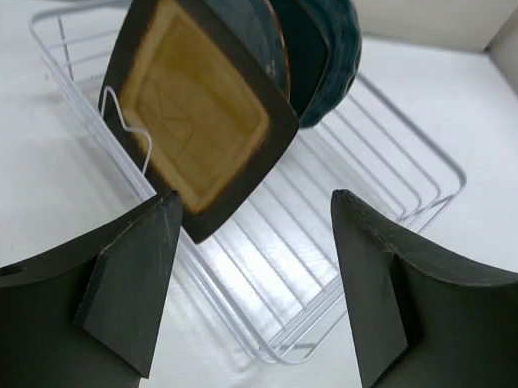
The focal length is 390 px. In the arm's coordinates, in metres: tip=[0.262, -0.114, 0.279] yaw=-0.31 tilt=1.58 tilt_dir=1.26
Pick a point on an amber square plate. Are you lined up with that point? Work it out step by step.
Amber square plate: pixel (197, 118)
Going straight down, the gripper lands at: (173, 354)
Offset right in the image ~ -0.018 m (as if seen from straight overhead; perspective puts the point's pixel right of the landing spot)
Offset up in the image ~ 0.155 m
Image right, in the arm's axes = (cos(yaw), sin(yaw)) = (cos(-0.31), sin(-0.31)) = (0.952, -0.305)
Image up, in the arm's axes = (-sin(yaw), cos(yaw)) = (0.305, 0.952)
Move = offset right * image right + offset up * image up = -0.018 * (0.952, -0.305) + 0.155 * (0.305, 0.952) = (0.030, 0.153) m
Target = tip + move = (0.262, -0.114) + (0.030, 0.153) = (0.292, 0.039) m
Length of the move = sqrt(0.030**2 + 0.153**2) = 0.156 m
Lined up (within 0.02 m)? 0.156 >= 0.02, so no
